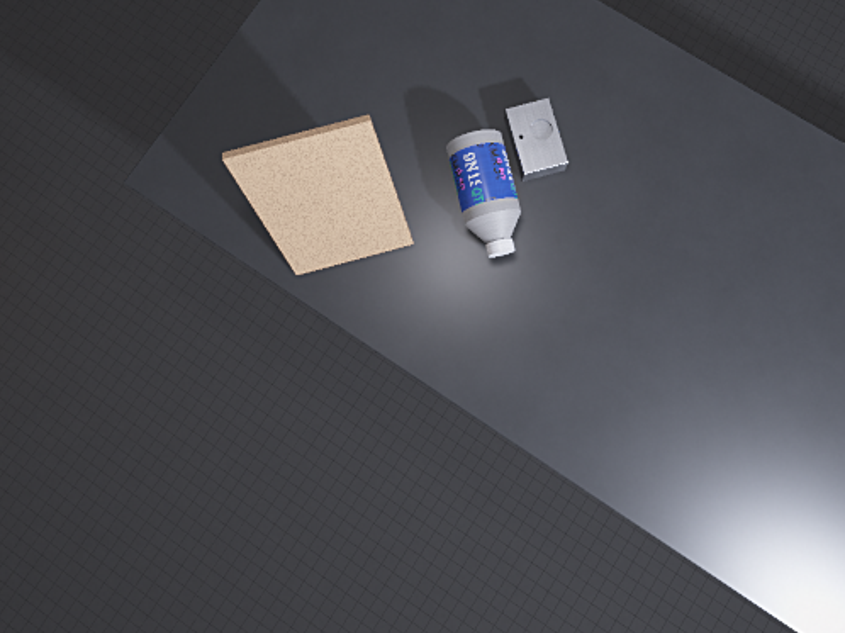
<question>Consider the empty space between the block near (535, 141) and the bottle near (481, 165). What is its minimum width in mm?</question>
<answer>13</answer>
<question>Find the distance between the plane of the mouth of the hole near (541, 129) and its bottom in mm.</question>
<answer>6</answer>
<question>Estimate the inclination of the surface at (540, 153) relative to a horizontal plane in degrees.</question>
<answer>0</answer>
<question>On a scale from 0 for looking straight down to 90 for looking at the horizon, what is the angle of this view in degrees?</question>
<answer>6</answer>
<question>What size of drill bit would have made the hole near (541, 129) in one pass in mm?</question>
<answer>26</answer>
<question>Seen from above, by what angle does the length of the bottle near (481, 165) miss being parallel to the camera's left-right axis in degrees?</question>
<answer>77</answer>
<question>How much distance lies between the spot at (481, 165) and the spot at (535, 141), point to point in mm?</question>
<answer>79</answer>
